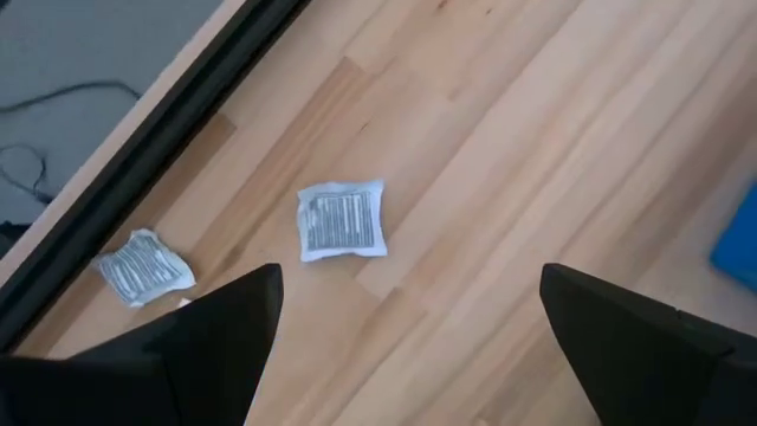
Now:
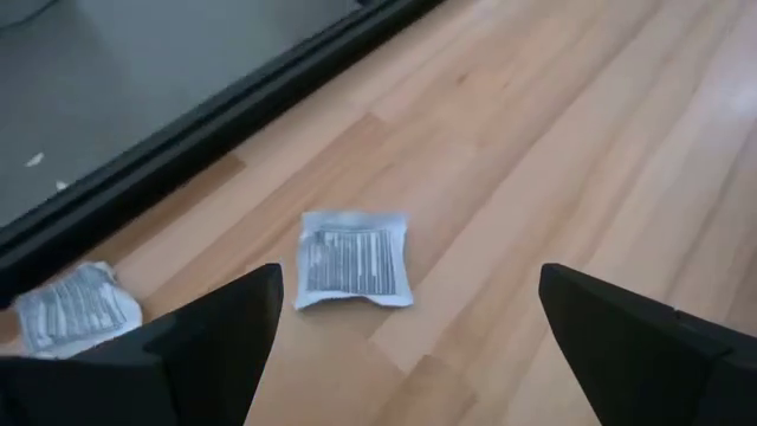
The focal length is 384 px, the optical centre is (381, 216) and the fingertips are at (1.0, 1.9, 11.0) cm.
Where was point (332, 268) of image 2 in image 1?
[325, 228]
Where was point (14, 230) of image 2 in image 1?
[69, 218]
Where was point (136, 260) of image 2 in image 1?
[170, 221]
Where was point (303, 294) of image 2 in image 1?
[306, 251]
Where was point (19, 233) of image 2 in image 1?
[74, 220]
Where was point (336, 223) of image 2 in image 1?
[325, 191]
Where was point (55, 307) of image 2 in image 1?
[126, 268]
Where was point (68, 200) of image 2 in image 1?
[98, 188]
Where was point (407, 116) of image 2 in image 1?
[385, 58]
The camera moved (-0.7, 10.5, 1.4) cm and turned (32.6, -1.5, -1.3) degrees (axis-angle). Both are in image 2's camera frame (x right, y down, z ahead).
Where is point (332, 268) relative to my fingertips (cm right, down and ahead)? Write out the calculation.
Match in image 1: (325, 228)
Lens distortion: small
Corrected for the turn = (325, 228) rotated by (-32.6, 1.5, 1.3) degrees = (322, 477)
Disparity in y = 477 − 268 = 209 px
Pixels from centre = 477 − 216 = 261 px
Depth = (focal length × move down − pixels from centre × move ahead) ÷ disparity = (384 × 10.5 − 261 × 1.4) ÷ 209 = (4032 − 365.4) ÷ 209 = 3666.6 ÷ 209 = 17.5 cm
Right of the camera = (x − centre x) × depth ÷ focal length = (332 − 381) × 17.5 ÷ 384 = -2.2 cm
Down from the camera = (y − centre y) × depth ÷ focal length = (268 − 216) × 17.5 ÷ 384 = 2.4 cm
Offset = (right, down, depth) − fingertips = (-2.2, 2.4, 17.5) − (1.0, 1.9, 11.0) = (-3.2, 0.5, 6.5) cm
Would the fingertips close on that exact spot? no
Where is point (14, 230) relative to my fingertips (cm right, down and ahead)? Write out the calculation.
Match in image 1: (69, 218)
Lens distortion: small
Corrected for the turn = (69, 218) rotated by (-32.6, 1.5, 1.3) degrees = (28, 452)
Disparity in y = 452 − 230 = 222 px
Pixels from centre = 452 − 216 = 236 px
Depth = (focal length × move down − pixels from centre × move ahead) ÷ disparity = (384 × 10.5 − 236 × 1.4) ÷ 222 = (4032 − 330.4) ÷ 222 = 3701.6 ÷ 222 = 16.7 cm
Right of the camera ≈ -16.2 cm
Down from the camera ≈ 0.6 cm
Offset = (right, down, depth) − fingertips = (-16.2, 0.6, 16.7) − (1.0, 1.9, 11.0) = (-17.2, -1.3, 5.7) cm
Would the fingertips close on that exact spot? no
